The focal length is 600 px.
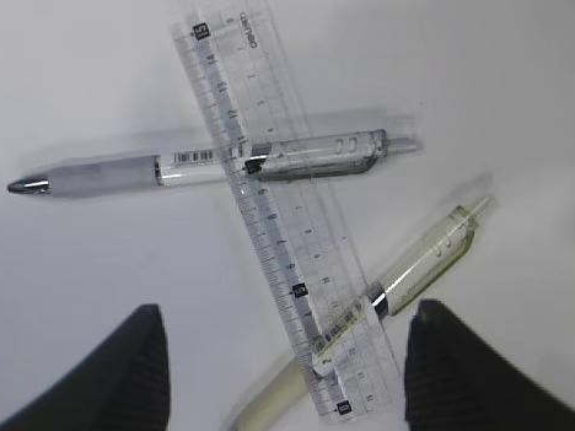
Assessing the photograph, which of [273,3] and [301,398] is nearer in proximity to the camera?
[273,3]

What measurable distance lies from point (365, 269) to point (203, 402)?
0.085 metres

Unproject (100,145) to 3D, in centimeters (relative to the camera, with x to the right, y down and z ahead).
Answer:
(-7.0, -2.6, 22.5)

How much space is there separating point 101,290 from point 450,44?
0.162 metres

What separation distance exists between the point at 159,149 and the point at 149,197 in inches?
0.75

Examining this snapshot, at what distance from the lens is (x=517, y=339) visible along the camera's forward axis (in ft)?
0.801

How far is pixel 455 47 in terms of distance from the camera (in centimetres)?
22.1

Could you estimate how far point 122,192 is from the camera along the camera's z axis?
227mm

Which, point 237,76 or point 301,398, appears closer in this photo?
point 237,76

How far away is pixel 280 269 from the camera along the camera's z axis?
235 mm

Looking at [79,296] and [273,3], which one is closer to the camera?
[273,3]

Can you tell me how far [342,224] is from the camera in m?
0.233

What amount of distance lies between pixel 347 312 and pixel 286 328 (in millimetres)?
25

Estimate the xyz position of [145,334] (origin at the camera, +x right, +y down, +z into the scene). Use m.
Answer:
(-0.024, 0.020, 0.103)

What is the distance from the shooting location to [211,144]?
0.225 meters

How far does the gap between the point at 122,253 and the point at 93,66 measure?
7.1cm

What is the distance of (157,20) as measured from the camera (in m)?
0.217

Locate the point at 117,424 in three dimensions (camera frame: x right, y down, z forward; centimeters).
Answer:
(-2.4, 3.0, 8.9)

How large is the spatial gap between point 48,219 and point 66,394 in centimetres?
15.8

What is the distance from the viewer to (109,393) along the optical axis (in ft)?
0.283

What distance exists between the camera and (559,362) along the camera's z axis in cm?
24.6
